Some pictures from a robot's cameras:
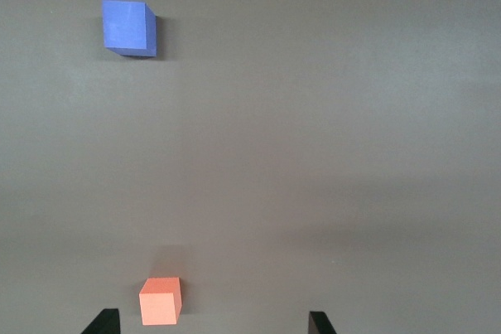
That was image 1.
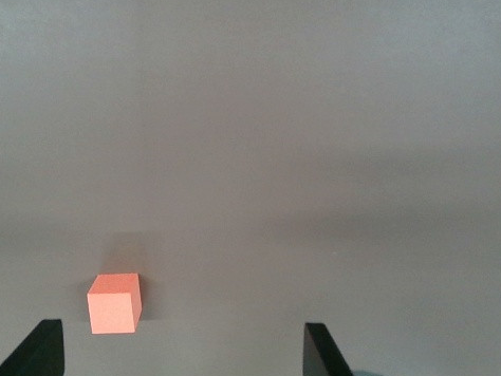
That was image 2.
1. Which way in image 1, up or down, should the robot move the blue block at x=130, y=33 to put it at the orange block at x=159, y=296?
Down.
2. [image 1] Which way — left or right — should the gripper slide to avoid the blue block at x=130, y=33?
Right.
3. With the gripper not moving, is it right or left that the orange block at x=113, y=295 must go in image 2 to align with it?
Right.
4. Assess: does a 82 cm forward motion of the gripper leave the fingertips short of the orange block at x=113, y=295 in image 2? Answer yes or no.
No.
